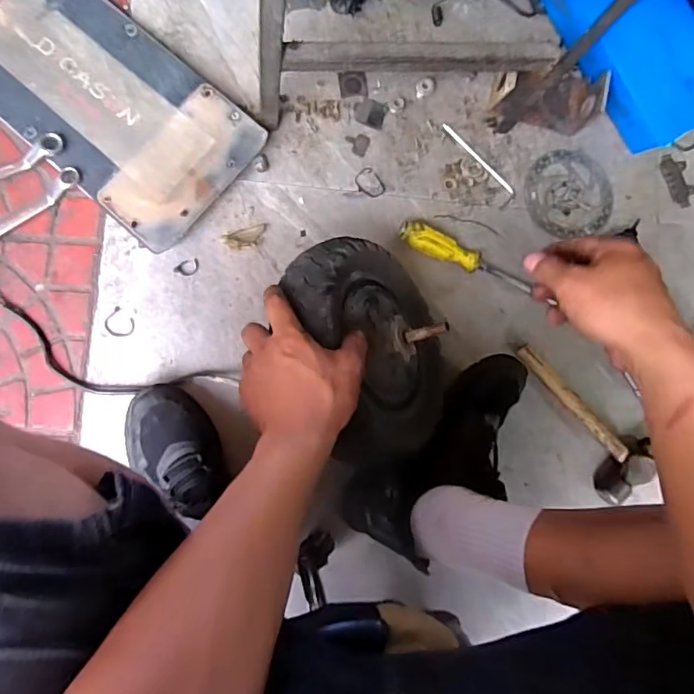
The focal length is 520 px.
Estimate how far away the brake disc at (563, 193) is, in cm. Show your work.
Endpoints: (524, 195), (613, 195)
Physical size: about 13.2 cm
Size in the image = 613 - 524 = 89 px
Depth = focal length * physical size / size in the image = 520 * 13.2 / 89 = 77.1 cm
